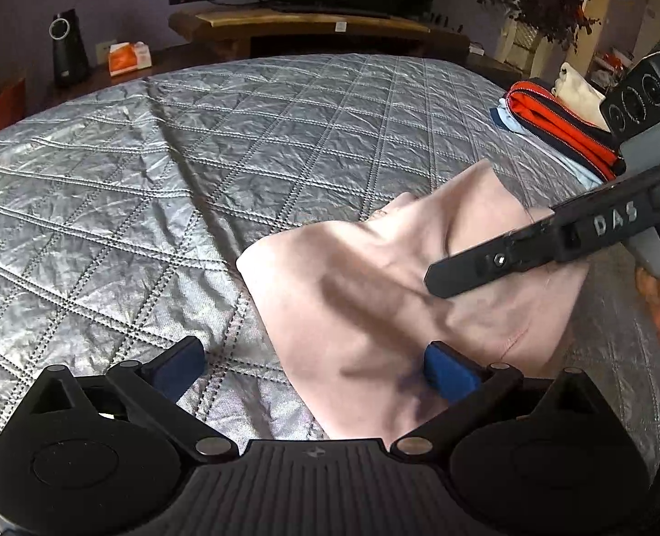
Is the camera closer to pixel 342,103 than to pixel 251,337? No
What's the depth to pixel 98,243? Round it. 18 cm
Which of pixel 532,20 and pixel 345,147 is at the front, depth-wise? Pixel 345,147
Compare pixel 65,303 with pixel 281,79: which one is closer to the camera? Pixel 65,303
What is the true 3D distance from pixel 98,243 to pixel 251,337? Round it. 12 cm
Pixel 345,147 to pixel 342,103, how far? Round it. 11 cm
